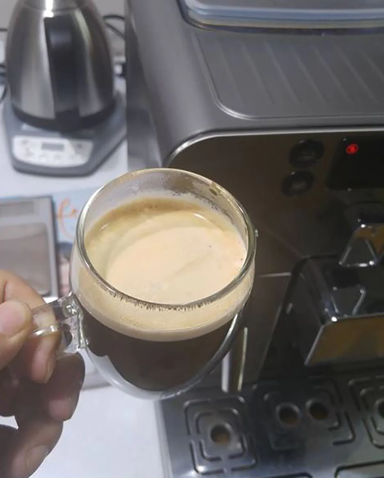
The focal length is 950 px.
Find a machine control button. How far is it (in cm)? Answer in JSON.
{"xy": [306, 153], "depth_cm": 47.3}
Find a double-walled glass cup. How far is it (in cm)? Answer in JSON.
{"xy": [115, 310], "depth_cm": 42.8}
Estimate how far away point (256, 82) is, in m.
0.488
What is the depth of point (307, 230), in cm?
50.9
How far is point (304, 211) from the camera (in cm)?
49.9
